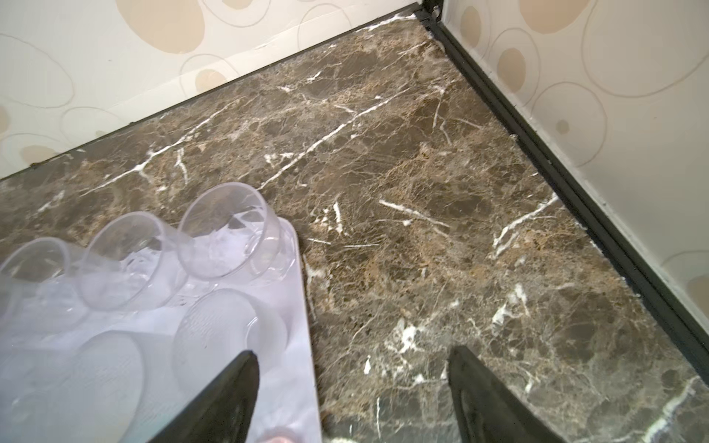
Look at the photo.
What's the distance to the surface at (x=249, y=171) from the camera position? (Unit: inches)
13.8 in
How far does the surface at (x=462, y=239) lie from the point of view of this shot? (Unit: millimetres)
270 mm
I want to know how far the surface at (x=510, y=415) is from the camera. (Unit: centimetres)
6.2 cm
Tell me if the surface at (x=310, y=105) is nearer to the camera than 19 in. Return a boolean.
true
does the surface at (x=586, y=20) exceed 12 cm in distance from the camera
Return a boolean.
true
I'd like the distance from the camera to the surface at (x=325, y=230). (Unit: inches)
11.8 in
